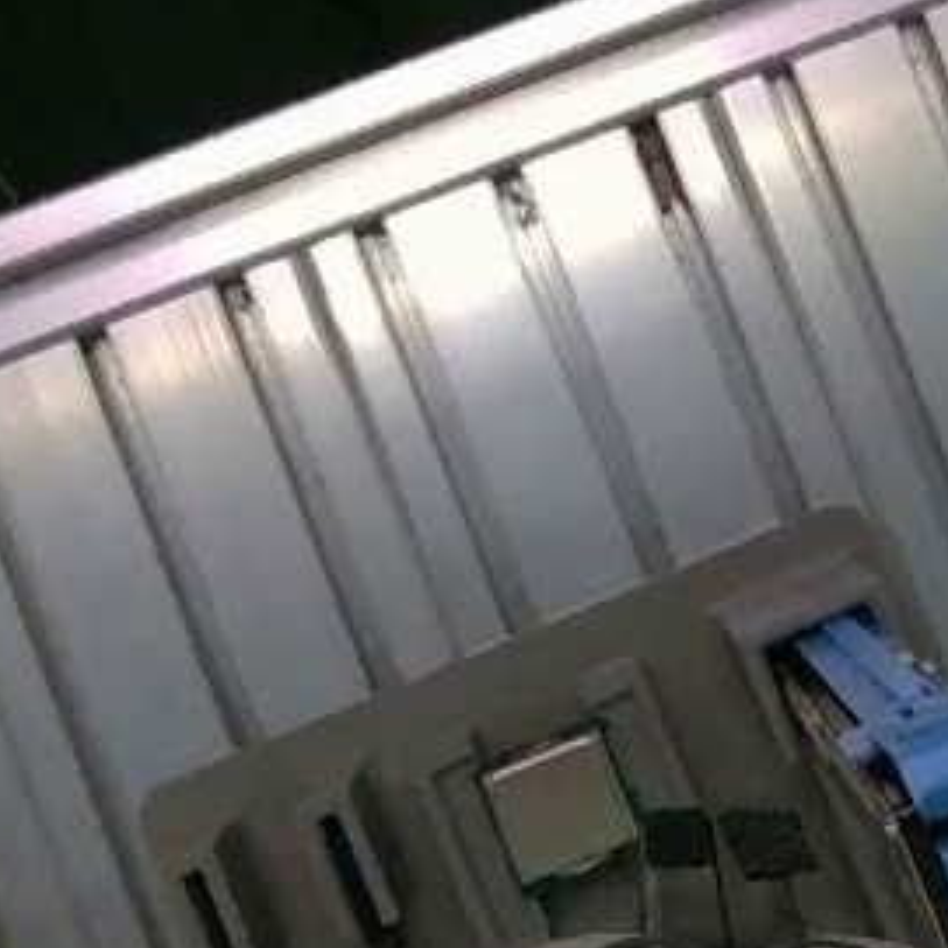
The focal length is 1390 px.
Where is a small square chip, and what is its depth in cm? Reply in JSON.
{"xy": [554, 806], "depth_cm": 35.3}
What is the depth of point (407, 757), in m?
0.362
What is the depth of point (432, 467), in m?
0.376
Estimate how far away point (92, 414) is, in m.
0.373
